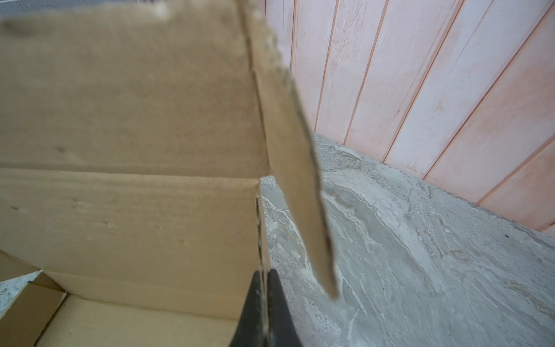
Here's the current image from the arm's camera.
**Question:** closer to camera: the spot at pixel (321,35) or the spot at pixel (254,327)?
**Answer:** The spot at pixel (254,327).

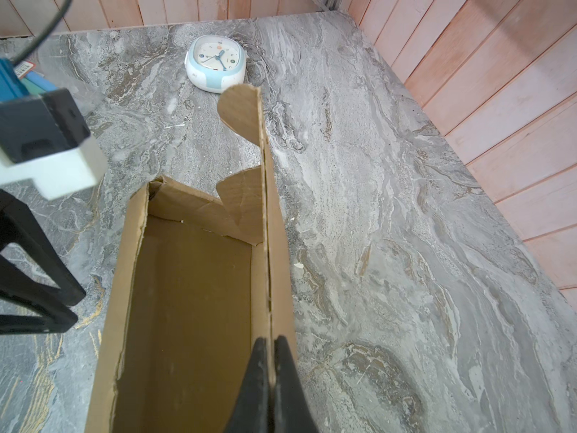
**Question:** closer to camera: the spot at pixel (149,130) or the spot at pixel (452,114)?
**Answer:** The spot at pixel (149,130).

